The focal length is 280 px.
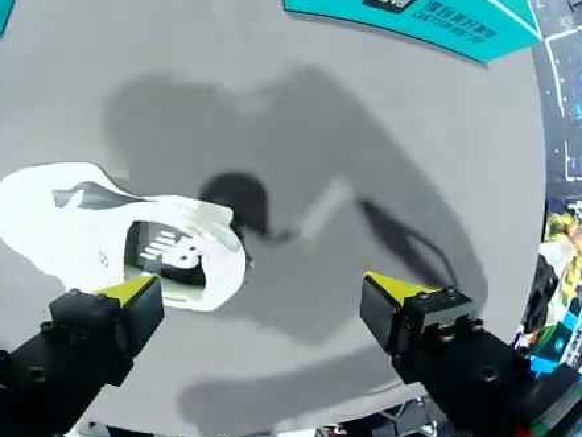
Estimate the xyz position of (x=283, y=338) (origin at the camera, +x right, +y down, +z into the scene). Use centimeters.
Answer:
(-0.7, 15.0, 32.6)

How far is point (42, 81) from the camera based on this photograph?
7.96 inches

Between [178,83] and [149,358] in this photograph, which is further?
[149,358]

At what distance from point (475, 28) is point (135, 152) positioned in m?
0.450

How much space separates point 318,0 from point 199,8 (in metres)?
0.137

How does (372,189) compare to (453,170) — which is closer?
(372,189)

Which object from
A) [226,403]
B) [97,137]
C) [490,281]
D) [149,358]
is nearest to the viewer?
[97,137]

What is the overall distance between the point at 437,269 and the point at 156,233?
0.371 m

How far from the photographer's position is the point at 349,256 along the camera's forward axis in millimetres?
328

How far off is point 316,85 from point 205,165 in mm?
151

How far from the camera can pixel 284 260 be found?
30.9 centimetres

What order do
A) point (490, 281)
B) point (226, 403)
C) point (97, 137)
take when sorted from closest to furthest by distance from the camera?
point (97, 137) → point (226, 403) → point (490, 281)

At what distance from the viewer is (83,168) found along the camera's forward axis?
23.5cm

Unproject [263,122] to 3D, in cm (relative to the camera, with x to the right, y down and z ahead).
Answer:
(-2.8, -10.0, 27.9)

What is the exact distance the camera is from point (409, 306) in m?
0.080

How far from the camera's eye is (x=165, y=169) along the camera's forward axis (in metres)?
0.262

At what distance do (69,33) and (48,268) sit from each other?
0.940 feet

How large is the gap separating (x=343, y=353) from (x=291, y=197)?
0.755 ft

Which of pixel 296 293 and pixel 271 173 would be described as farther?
pixel 296 293

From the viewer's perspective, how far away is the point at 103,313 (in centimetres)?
6.7

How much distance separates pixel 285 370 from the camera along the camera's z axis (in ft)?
1.104

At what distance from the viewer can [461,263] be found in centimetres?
38.4

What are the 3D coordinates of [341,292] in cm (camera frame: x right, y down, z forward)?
(6.2, 9.2, 33.4)
